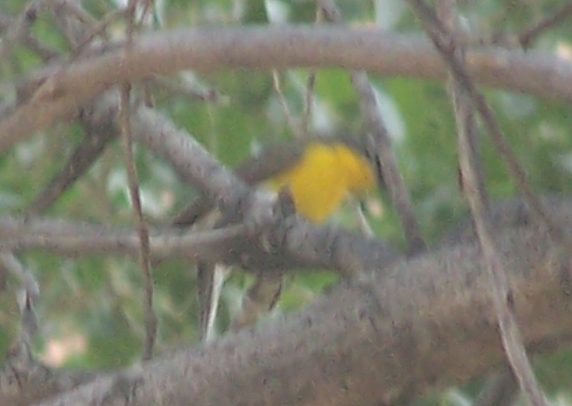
The camera sees the pale twig located at (283, 101) at a depth of 94.9 centimeters.
The depth of the thin twig located at (310, 88) is 90.2 centimeters.
In this photo, of the surface at (342, 317) and the surface at (451, 215), the more distant one is the surface at (451, 215).
